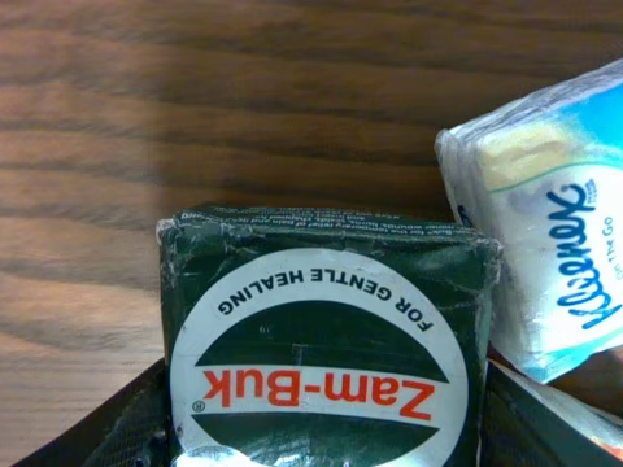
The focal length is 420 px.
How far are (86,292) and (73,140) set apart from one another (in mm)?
39

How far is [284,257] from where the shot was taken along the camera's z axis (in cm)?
7.3

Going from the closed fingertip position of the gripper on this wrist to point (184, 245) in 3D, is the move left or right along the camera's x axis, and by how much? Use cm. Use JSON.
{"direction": "left", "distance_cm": 2.2}

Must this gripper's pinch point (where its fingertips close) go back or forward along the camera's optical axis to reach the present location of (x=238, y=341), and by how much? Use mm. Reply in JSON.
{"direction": "back", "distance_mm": 20}

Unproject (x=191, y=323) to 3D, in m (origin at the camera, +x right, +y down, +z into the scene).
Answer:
(-0.022, 0.016, 0.075)

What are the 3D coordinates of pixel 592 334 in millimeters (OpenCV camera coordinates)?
(51, 18, 75)

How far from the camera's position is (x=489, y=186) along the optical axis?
71mm

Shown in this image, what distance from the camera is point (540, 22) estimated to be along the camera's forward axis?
0.10m

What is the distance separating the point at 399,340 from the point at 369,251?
0.02 m

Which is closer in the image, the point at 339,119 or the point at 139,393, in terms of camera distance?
the point at 139,393

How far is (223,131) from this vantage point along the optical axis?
0.332ft

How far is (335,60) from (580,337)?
76 millimetres

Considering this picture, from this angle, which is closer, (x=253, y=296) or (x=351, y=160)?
(x=253, y=296)

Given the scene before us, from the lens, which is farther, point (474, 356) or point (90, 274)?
point (90, 274)

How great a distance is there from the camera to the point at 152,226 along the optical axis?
107mm

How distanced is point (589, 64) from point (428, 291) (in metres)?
0.07

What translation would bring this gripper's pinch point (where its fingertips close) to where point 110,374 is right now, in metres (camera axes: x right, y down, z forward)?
(-0.055, 0.006, 0.022)

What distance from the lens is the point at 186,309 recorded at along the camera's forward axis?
0.07 meters

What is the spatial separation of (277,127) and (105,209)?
4.8 centimetres

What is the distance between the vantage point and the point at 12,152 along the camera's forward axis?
0.337 ft

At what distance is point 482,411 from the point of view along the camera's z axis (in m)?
0.07

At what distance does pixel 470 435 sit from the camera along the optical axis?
6.9cm

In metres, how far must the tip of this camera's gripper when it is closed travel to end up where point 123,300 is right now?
0.05

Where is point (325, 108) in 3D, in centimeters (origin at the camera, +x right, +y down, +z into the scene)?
(0.3, -3.0, 10.0)

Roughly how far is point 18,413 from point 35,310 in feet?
0.11
